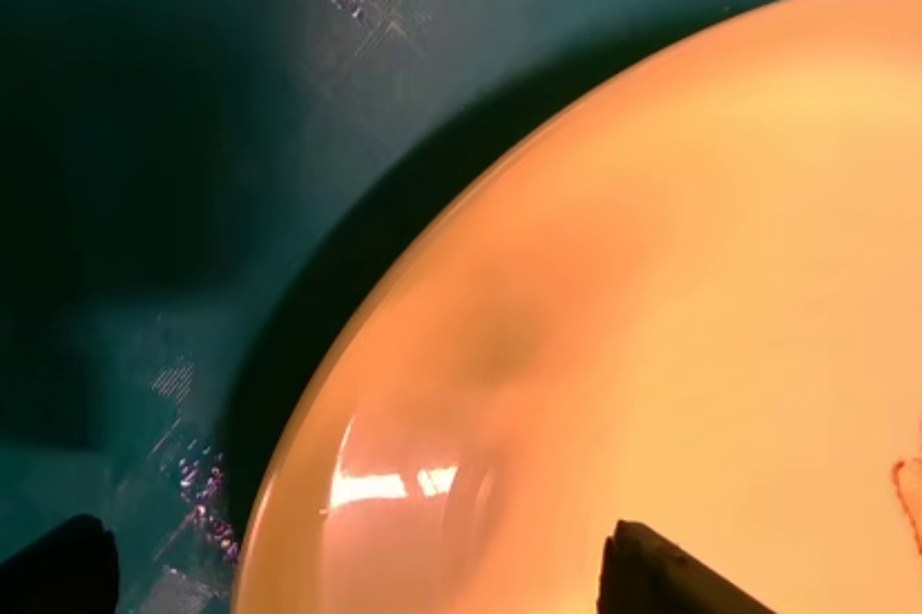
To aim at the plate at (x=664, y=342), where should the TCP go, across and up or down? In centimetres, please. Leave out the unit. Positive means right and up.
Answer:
[5.1, 1.3]
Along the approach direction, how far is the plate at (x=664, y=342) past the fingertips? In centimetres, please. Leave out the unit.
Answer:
3.4
